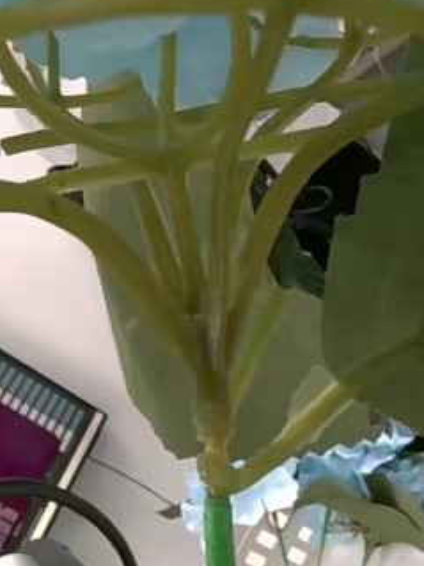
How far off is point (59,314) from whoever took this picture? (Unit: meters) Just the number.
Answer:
2.142
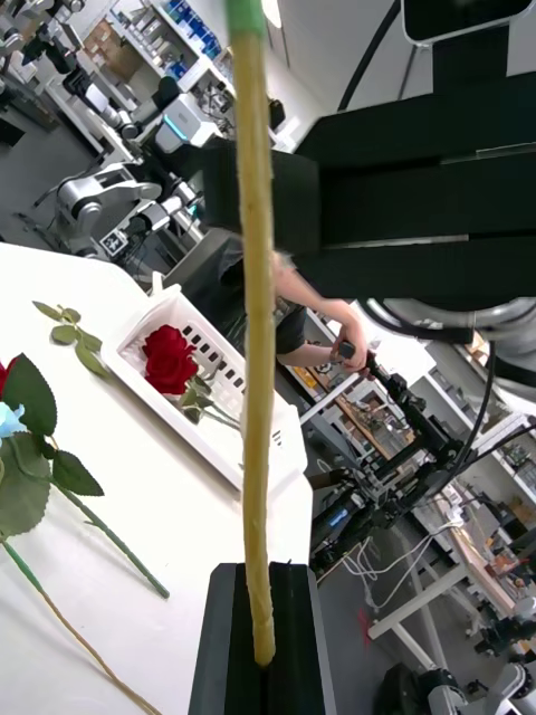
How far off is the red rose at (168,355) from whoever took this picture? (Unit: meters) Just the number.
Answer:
0.725
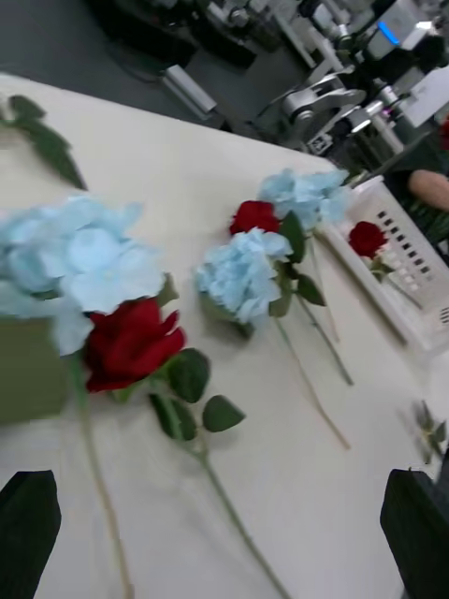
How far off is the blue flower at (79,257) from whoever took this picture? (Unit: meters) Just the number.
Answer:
0.226
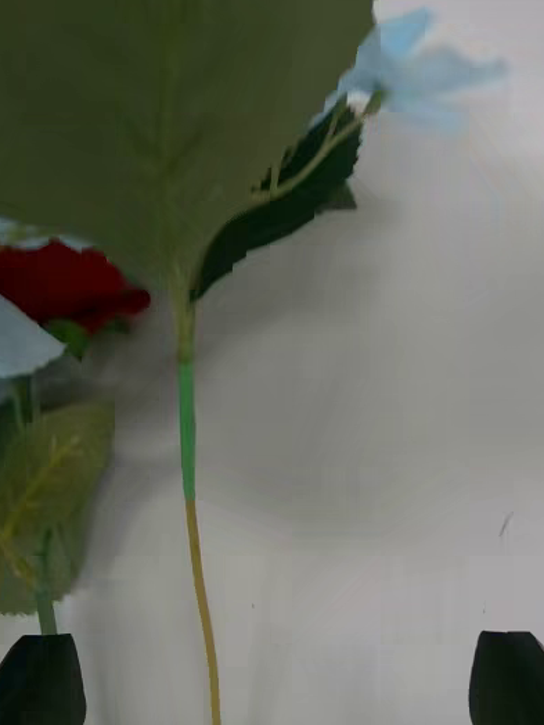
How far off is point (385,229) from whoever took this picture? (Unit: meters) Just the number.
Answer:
0.193
